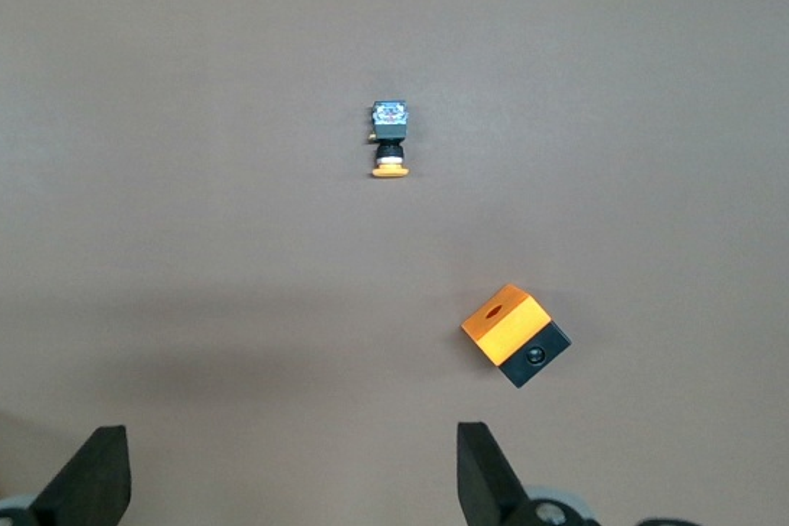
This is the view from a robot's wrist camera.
Give the lateral move that would center the gripper on the block at 510,328. Give it in centimeters. A rough figure will do.
=> right: 19
Tell me the along-axis distance from the gripper's tips to the block at 510,328. Give it in centimeters. A rough figure will do. Digits only.
=> 38
